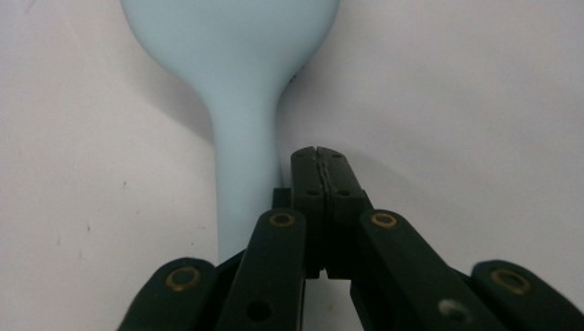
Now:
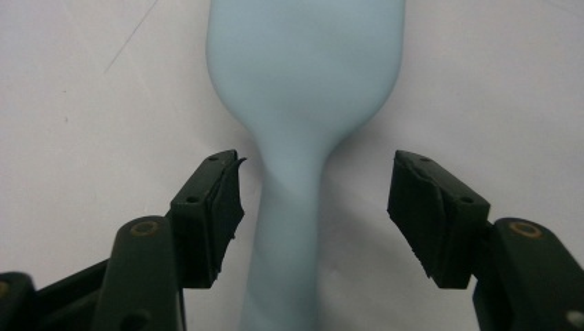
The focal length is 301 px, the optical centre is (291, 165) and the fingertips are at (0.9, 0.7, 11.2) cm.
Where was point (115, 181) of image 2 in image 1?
[41, 136]
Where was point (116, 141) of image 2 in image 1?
[41, 92]
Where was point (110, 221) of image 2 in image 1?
[36, 179]
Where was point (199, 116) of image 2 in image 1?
[134, 66]
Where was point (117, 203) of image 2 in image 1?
[45, 159]
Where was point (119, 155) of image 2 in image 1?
[45, 107]
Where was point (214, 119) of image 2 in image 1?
[151, 69]
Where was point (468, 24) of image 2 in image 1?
out of view
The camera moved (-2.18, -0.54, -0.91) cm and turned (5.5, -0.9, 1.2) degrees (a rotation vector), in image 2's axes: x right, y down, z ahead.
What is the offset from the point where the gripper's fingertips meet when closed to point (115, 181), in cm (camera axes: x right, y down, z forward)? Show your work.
Match in image 1: (41, 136)
Lens distortion: small
Corrected for the turn = (41, 136) rotated by (-5.5, 0.9, -1.2) degrees = (50, 170)
Parallax in x = 50 - 115 = -65 px
Pixels from centre = 50 - 291 = -241 px
Depth = (focal length · move right - pixels from centre · move ahead) / parallax = (301 · (-2.18) - (-241) · (-0.91)) / (-65) = (-656.18 - 219.31) / (-65) = -875.49 / (-65) = 13.5 cm
Right of the camera = (x - centre x) · depth / focal length = (115 - 291) · 13.5 / 301 = -7.9 cm
Down from the camera = (y - centre y) · depth / focal length = (181 - 165) · 13.5 / 301 = 0.7 cm
Offset = (right, down, depth) - fingertips = (-7.9, 0.7, 13.5) - (0.9, 0.7, 11.2) = (-8.8, 0.0, 2.3) cm
Between the fingers? no
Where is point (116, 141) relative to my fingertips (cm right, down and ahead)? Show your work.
Match in image 1: (41, 92)
Lens distortion: small
Corrected for the turn = (41, 92) rotated by (-5.5, 0.9, -1.2) degrees = (52, 128)
Parallax in x = 52 - 116 = -64 px
Pixels from centre = 52 - 291 = -239 px
Depth = (focal length · move right - pixels from centre · move ahead) / parallax = (301 · (-2.18) - (-239) · (-0.91)) / (-64) = (-656.18 - 217.49) / (-64) = -873.67 / (-64) = 13.7 cm
Right of the camera = (x - centre x) · depth / focal length = (116 - 291) · 13.7 / 301 = -8.0 cm
Down from the camera = (y - centre y) · depth / focal length = (141 - 165) · 13.7 / 301 = -1.1 cm
Offset = (right, down, depth) - fingertips = (-8.0, -1.1, 13.7) - (0.9, 0.7, 11.2) = (-8.9, -1.8, 2.5) cm
Between the fingers? no
